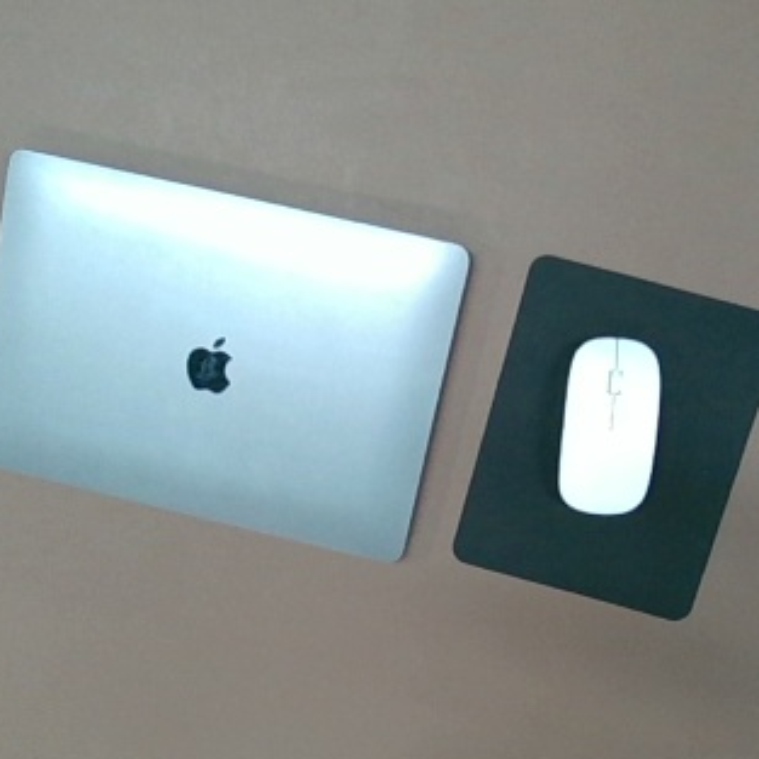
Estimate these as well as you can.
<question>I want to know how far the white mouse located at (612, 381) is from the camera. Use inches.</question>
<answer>approx. 22.9 in</answer>
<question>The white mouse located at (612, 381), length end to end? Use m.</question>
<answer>approx. 0.111 m</answer>
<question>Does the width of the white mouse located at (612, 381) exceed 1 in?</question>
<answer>yes</answer>
